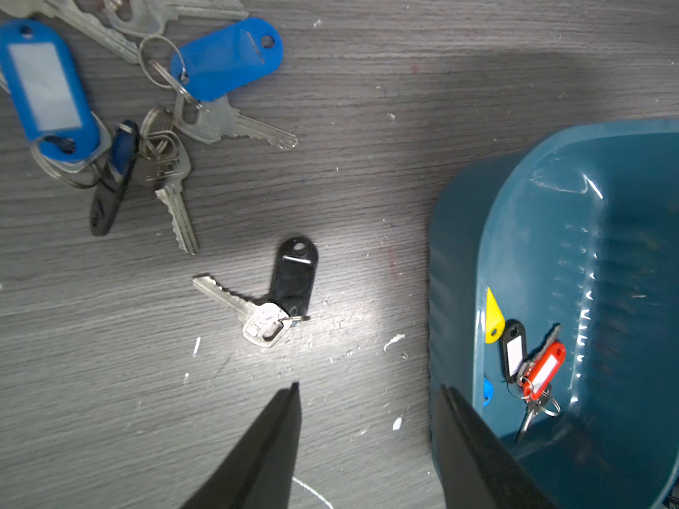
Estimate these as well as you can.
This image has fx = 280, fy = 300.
L/R of the yellow tag seen at (x=495, y=320) w.r.t. gripper	right
required lateral move for the red-tagged key seen at (x=540, y=375)	right
hand-frame displacement to the blue tag seen at (x=237, y=54)	5.4 cm to the left, 10.2 cm up and 8.5 cm forward
forward reach from the gripper tips to the red-tagged key seen at (x=540, y=375)	9.0 cm
